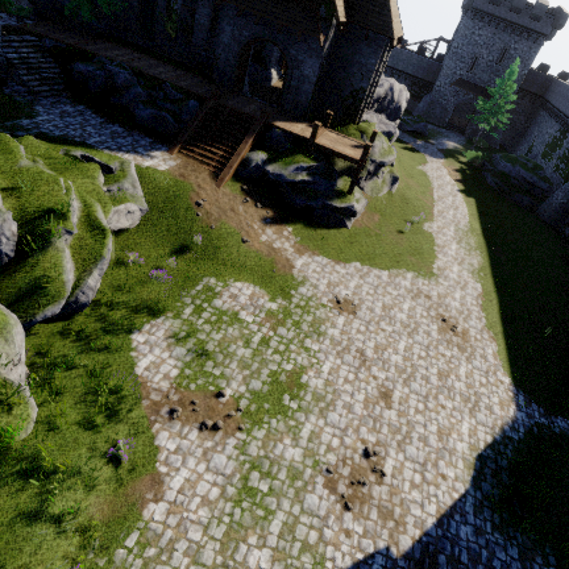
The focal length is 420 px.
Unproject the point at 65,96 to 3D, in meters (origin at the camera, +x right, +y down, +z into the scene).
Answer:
(-11.65, -10.21, 22.99)

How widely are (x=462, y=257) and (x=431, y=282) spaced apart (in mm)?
5013

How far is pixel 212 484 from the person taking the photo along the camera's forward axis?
12.1 m

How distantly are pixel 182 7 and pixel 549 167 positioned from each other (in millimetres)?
38555

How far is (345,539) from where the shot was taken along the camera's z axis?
1181 cm

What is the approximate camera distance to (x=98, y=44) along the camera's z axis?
25.1m

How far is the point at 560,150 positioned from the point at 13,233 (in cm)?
4720

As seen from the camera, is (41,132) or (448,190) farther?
(448,190)

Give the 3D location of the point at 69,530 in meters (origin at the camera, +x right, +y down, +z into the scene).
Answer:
(-4.29, 4.90, 9.81)

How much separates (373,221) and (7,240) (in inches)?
725

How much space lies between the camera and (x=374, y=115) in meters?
29.6

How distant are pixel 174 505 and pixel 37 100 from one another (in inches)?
806

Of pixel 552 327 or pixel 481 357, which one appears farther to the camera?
pixel 552 327

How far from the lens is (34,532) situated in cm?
1013

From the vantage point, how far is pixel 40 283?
1387cm

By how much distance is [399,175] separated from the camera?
1221 inches

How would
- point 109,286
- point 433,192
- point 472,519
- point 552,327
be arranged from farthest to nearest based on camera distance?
point 433,192
point 552,327
point 109,286
point 472,519

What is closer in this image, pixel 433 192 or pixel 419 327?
pixel 419 327

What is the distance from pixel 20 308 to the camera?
44.5ft

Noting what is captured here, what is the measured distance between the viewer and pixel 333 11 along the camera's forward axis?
2078 cm

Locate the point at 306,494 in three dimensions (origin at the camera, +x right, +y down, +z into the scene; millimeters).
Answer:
(700, 5704, 12440)

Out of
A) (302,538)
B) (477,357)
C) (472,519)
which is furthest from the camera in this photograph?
(477,357)

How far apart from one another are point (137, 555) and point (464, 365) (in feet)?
44.1
